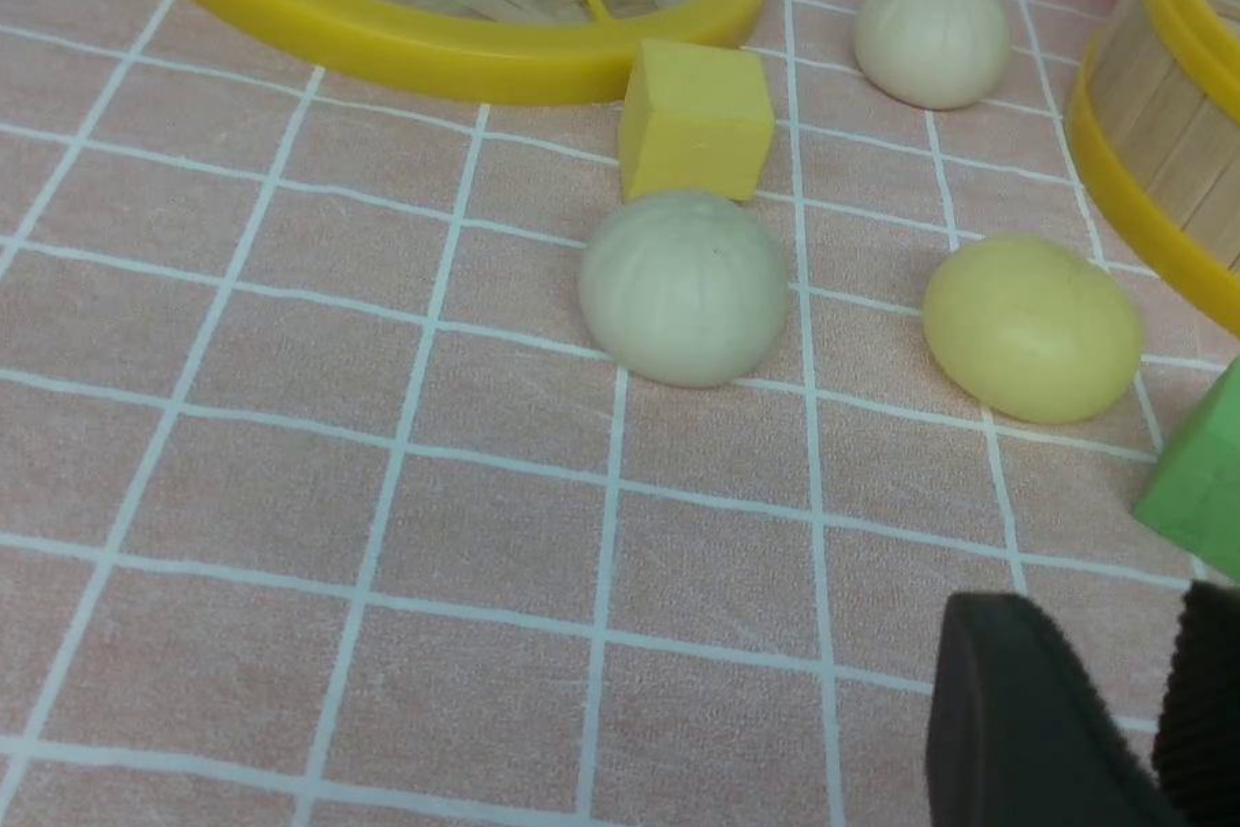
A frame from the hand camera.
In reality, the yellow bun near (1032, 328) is 58 millimetres wide.
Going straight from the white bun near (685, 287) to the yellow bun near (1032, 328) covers 91 millimetres.
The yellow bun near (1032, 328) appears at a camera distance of 313 millimetres.
